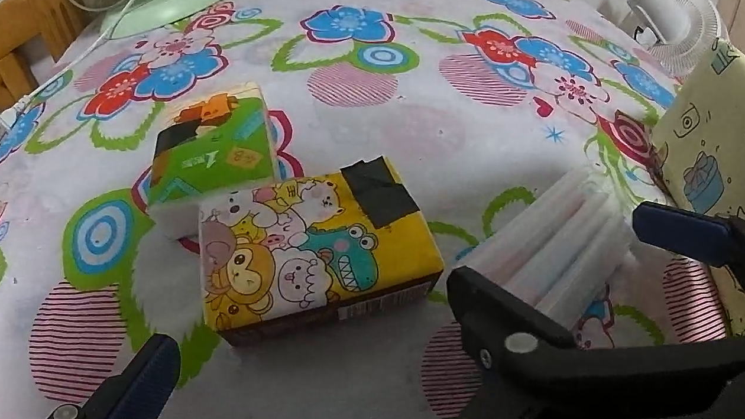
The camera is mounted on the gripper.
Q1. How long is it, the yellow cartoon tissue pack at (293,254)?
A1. 7 cm

